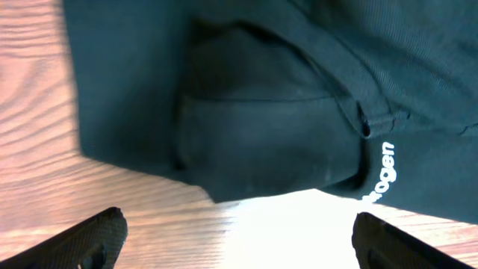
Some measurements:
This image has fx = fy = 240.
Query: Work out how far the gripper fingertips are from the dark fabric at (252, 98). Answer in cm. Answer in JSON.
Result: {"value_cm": 9.1}
